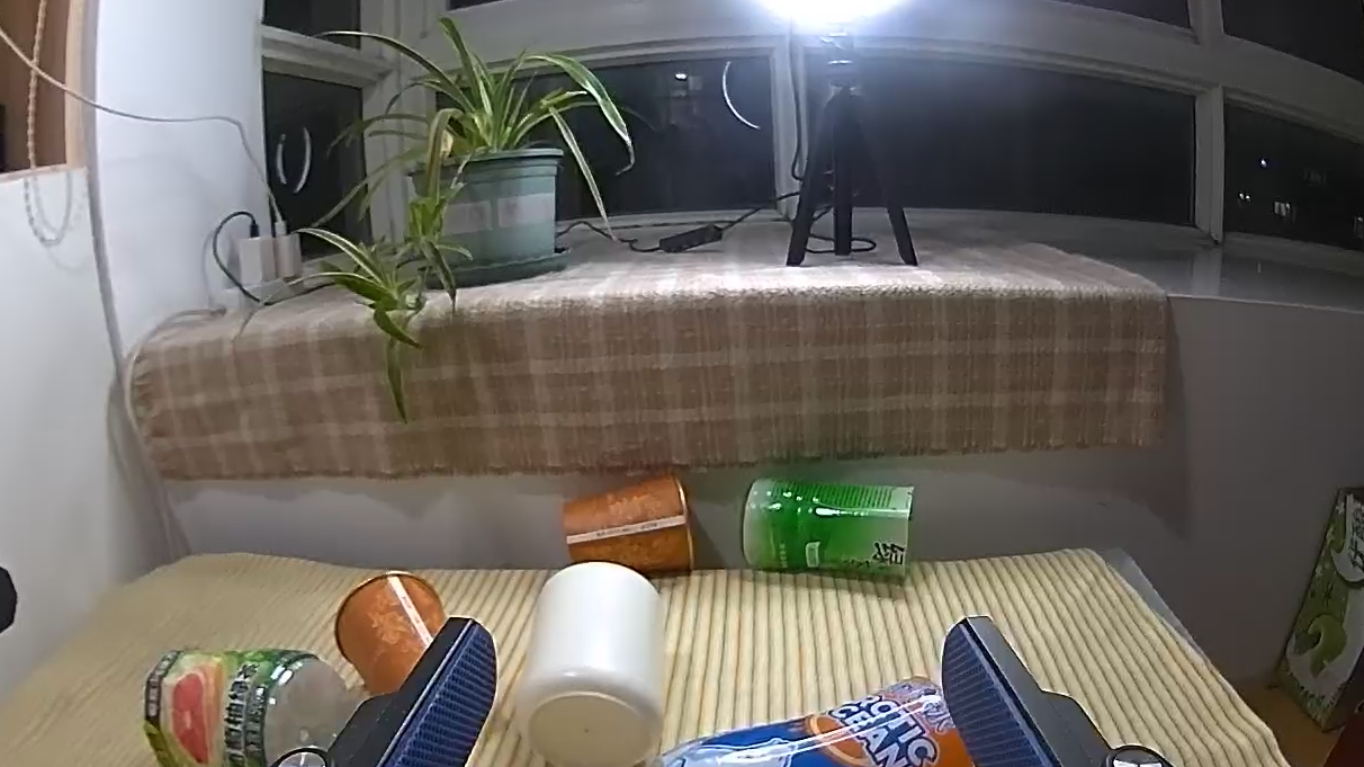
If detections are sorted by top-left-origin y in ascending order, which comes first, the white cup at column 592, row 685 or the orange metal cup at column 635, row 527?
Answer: the orange metal cup
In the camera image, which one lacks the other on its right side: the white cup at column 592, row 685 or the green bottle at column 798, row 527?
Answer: the green bottle
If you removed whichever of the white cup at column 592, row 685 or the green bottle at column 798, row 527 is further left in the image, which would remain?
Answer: the green bottle
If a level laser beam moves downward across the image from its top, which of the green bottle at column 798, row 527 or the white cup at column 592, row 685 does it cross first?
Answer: the green bottle
